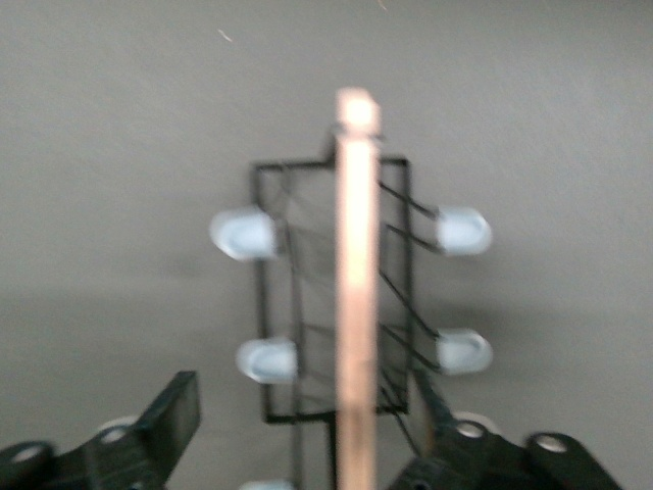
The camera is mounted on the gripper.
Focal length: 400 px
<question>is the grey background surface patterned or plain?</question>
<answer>plain, no bold pattern</answer>
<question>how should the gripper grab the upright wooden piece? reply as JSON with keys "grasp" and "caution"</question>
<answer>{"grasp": "close the fingers on its two long sides", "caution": "avoid snagging the black wire frame behind it"}</answer>
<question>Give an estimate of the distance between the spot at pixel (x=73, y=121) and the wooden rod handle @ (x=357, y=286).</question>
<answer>11.1 in.</answer>
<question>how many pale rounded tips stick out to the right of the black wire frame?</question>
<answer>two</answer>
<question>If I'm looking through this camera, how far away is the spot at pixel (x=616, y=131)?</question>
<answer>13.8 in.</answer>
